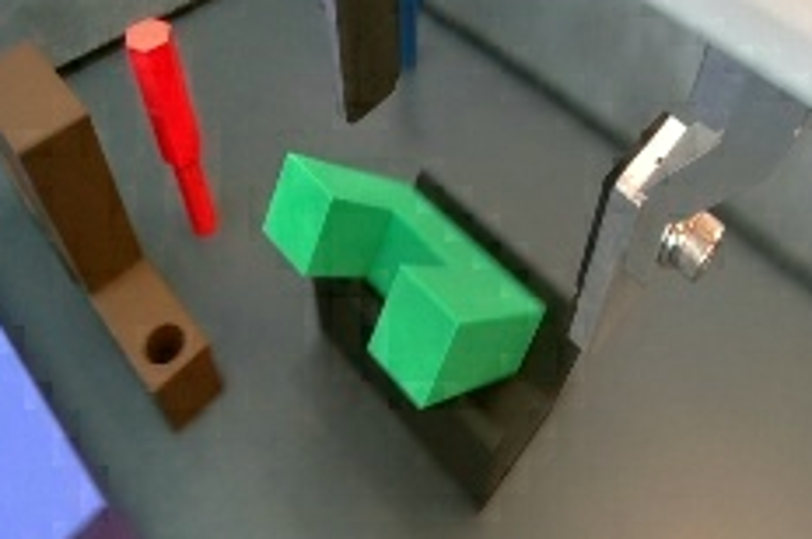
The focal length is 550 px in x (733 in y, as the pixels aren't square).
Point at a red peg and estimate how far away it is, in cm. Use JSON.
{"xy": [152, 57], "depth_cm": 26.5}
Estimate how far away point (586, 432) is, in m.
0.287
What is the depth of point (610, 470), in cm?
27.7
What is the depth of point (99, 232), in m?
0.264
